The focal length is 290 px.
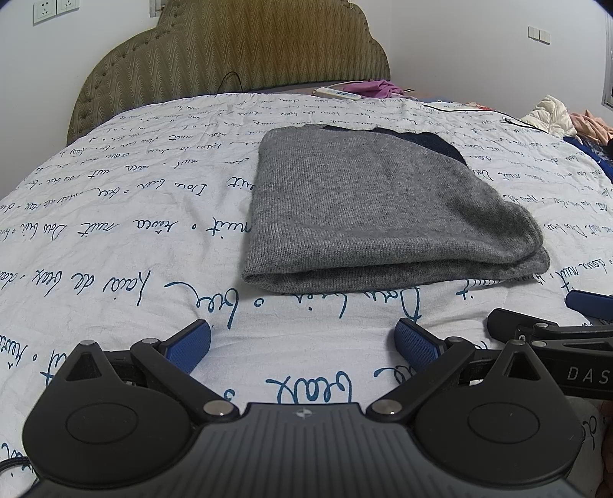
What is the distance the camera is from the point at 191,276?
153 millimetres

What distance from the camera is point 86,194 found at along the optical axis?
9.48 inches

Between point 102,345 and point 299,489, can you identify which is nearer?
point 299,489

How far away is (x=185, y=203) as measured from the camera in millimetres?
216

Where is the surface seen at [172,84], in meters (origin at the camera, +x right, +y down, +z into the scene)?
(-0.463, -0.590, 0.807)

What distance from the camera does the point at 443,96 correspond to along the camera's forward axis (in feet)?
5.882

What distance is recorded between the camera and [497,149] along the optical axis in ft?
1.324

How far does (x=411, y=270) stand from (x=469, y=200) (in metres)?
0.066

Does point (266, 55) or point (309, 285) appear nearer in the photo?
point (309, 285)

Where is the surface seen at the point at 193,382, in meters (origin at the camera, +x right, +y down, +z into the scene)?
(-0.030, 0.036, 0.069)

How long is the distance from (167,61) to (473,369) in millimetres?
1101

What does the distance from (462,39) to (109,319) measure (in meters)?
2.418

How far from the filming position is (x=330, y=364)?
11.6 cm

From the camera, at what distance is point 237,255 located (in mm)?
167

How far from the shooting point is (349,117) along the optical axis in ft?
1.542

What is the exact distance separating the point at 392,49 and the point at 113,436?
2619 mm

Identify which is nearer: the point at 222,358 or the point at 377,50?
the point at 222,358

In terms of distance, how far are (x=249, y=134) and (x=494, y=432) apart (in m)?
0.412

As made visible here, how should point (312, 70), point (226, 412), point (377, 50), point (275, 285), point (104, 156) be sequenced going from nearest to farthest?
point (226, 412)
point (275, 285)
point (104, 156)
point (312, 70)
point (377, 50)

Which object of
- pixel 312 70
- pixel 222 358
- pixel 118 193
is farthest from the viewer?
pixel 312 70

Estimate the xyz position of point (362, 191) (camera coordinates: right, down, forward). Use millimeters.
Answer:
(36, -37, 173)

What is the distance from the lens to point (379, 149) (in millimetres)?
207

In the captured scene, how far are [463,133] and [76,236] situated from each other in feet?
2.001
